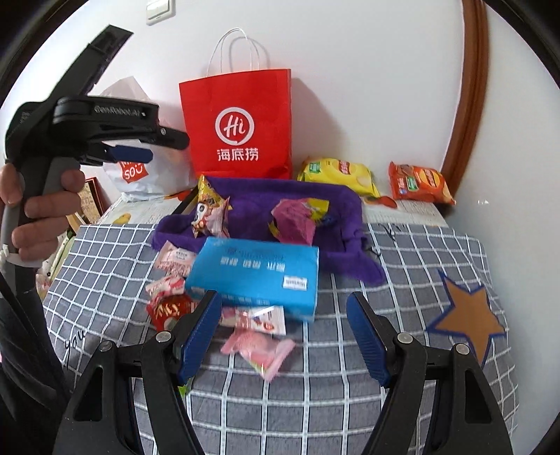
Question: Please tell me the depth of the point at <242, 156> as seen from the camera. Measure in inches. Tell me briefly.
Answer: About 17.2 inches from the camera.

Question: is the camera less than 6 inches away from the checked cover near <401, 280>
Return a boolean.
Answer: false

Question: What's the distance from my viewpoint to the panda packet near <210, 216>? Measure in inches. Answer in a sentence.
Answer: The panda packet near <210, 216> sits about 13.1 inches away.

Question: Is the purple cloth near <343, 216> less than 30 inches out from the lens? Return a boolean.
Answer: true

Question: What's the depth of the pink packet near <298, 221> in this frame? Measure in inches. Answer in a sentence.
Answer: Its depth is about 12.4 inches.

